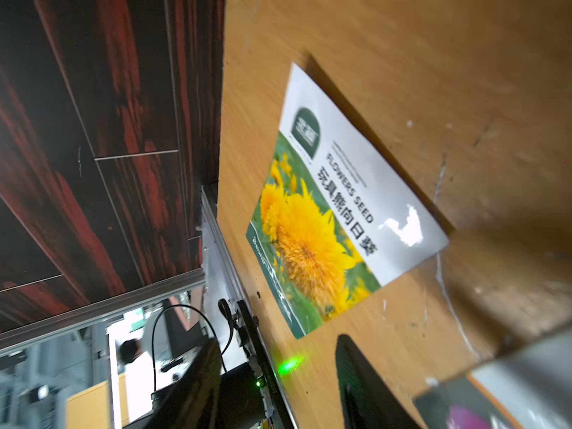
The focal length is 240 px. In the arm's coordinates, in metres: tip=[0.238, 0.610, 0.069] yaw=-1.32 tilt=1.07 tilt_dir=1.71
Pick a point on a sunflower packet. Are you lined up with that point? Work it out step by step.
Sunflower packet: at (333, 208)
Going straight down, the gripper lands at: (375, 298)
Gap right in the image ≈ -0.033 m
Gap up in the image ≈ 0.035 m
Image right, in the arm's axes = (cos(yaw), sin(yaw)) = (cos(-1.32), sin(-1.32)) = (0.248, -0.969)
Image up, in the arm's axes = (-sin(yaw), cos(yaw)) = (0.969, 0.248)
Move = gap right × image right + gap up × image up = -0.033 × (0.248, -0.969) + 0.035 × (0.969, 0.248) = (0.026, 0.041) m
Goal = tip + move = (0.238, 0.610) + (0.026, 0.041) = (0.264, 0.651) m
Length of the move = √(0.026² + 0.041²) = 0.049 m
Lined up (within 0.02 m)? 0.049 ≥ 0.02, so no
